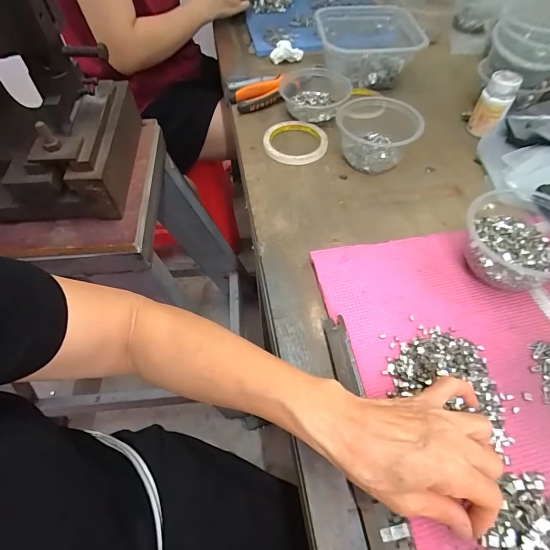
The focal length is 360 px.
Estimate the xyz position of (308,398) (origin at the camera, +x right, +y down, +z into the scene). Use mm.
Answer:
(25, 92, 268)

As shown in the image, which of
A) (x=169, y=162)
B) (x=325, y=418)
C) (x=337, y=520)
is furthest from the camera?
(x=169, y=162)

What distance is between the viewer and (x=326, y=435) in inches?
9.87

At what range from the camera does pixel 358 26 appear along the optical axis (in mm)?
691

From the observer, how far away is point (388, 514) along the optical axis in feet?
0.89

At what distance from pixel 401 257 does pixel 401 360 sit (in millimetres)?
130

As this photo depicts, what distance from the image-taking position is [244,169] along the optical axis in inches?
20.61

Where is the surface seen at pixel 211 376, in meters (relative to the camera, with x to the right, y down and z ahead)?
(-0.051, 0.081, 0.287)

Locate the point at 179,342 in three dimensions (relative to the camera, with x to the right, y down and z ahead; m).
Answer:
(-0.080, 0.056, 0.298)

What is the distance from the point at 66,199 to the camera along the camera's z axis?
1.580ft

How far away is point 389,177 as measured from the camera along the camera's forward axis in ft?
1.66

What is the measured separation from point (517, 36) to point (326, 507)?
2.114 feet

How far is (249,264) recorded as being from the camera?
126.1 centimetres

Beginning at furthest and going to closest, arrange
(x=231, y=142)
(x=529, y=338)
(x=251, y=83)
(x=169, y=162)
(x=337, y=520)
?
(x=231, y=142) > (x=169, y=162) > (x=251, y=83) > (x=529, y=338) > (x=337, y=520)

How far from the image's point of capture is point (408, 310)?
37.6cm

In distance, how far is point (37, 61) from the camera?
16.59 inches

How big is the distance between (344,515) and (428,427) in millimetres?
108

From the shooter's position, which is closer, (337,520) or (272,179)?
(337,520)

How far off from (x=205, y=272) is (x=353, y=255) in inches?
28.77

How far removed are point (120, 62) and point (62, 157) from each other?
0.42m

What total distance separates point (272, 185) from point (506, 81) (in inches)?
13.99

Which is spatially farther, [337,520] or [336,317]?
[336,317]

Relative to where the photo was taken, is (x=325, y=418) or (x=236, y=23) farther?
(x=236, y=23)
